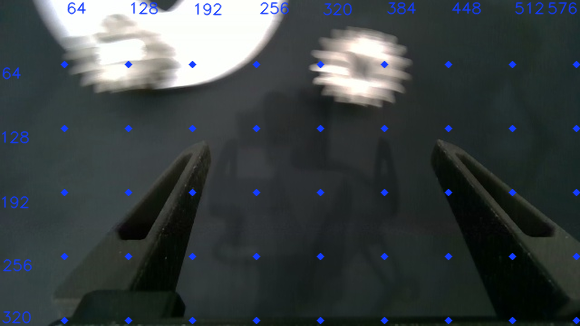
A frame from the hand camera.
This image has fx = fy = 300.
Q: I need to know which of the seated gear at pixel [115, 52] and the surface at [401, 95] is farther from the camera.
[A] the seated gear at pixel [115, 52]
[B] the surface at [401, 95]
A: B
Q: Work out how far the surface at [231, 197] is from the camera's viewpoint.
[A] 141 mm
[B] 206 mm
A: B
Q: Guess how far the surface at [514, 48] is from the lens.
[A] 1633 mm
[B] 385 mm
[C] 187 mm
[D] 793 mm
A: C
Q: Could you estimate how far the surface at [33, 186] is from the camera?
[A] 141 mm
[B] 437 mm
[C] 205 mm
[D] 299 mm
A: C
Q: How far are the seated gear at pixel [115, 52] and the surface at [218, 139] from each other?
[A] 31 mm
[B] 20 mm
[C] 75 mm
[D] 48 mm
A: C
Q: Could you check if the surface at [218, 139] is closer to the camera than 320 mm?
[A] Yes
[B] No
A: A
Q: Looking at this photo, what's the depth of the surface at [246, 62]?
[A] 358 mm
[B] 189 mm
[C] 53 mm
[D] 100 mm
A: B
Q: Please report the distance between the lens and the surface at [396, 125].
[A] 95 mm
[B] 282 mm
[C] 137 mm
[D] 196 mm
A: D
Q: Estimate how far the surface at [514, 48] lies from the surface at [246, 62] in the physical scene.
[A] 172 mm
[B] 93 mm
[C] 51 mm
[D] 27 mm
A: A
